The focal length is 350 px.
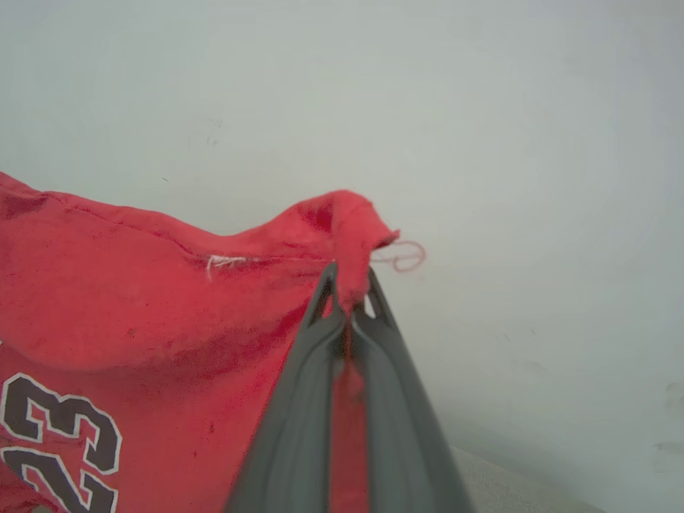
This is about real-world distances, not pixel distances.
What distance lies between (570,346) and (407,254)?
244 millimetres

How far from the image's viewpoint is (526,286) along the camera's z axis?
0.444 metres

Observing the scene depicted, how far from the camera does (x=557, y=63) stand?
0.348 metres

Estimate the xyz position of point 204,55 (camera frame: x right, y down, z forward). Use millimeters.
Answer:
(-198, -290, 496)

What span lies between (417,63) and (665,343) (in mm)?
444

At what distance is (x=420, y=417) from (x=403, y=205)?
422 millimetres

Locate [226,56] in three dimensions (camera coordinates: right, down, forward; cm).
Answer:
(-16.2, -28.1, 48.3)

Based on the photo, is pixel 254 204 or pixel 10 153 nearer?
pixel 254 204

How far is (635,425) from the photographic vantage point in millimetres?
457

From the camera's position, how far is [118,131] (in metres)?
0.619

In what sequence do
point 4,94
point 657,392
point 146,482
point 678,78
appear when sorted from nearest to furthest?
point 146,482
point 678,78
point 657,392
point 4,94

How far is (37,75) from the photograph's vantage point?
2.127 ft

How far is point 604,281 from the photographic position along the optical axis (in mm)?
405

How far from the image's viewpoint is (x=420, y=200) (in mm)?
455

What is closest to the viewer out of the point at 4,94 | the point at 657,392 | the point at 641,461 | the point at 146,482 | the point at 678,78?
the point at 146,482

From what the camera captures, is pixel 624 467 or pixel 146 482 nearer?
pixel 146 482

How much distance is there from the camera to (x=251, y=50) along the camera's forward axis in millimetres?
467

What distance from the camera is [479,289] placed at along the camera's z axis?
1.542 feet

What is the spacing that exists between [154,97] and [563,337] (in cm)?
70.4

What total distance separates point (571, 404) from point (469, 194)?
1.096 feet

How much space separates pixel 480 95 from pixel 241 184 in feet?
1.198

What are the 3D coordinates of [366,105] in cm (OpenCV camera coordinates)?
(3.1, -19.1, 43.6)

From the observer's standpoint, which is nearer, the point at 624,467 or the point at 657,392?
the point at 657,392
